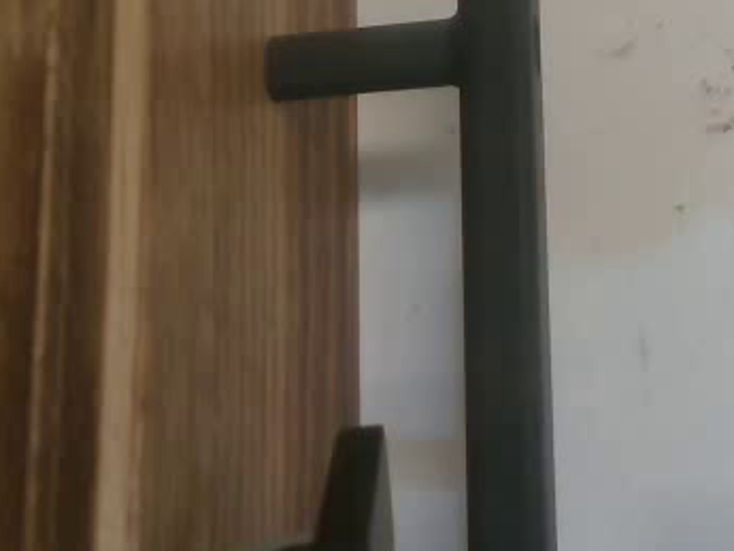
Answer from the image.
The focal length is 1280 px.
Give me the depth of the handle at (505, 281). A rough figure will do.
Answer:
25 cm, roughly.
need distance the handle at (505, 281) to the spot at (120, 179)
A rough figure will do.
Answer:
Just about 8 cm.
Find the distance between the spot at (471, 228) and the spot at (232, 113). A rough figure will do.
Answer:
5 cm or so.
